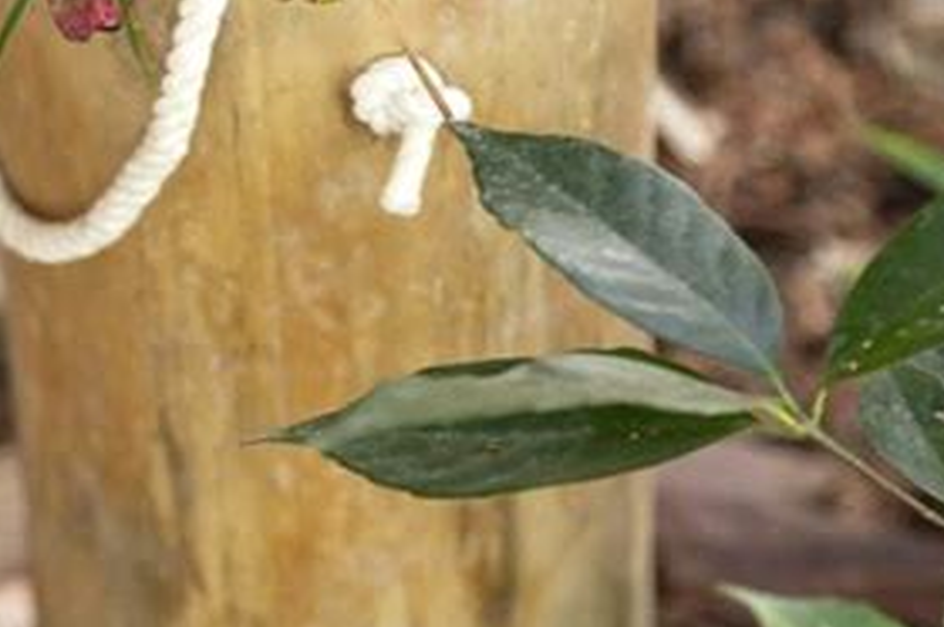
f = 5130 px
Q1. The length of the green leaf seen at (x=524, y=423) is what, in inches? Roughly is fine. Leave out the unit.
A1. 3

Q2. What's the distance to the rope knot from the camera position, in inches? Roughly is fine. Leave out the unit.
A2. 40

Q3. check: width of the rope knot < 2 in? Write 1 for yes and 0 for no.
A3. 1

Q4. If I'm looking through this camera, how far away is the green leaf seen at (x=524, y=423), in inches? Roughly is fine. Leave out the unit.
A4. 36

